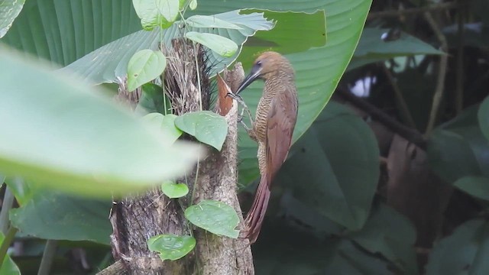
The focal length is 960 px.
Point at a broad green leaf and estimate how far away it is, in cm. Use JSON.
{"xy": [151, 40], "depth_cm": 127.9}
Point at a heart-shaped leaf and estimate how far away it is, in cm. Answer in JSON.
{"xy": [214, 218], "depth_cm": 103.6}
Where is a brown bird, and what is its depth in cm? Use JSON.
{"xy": [270, 127], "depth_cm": 127.8}
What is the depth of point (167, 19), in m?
1.081
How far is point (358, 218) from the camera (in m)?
1.786
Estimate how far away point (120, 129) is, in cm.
55.7
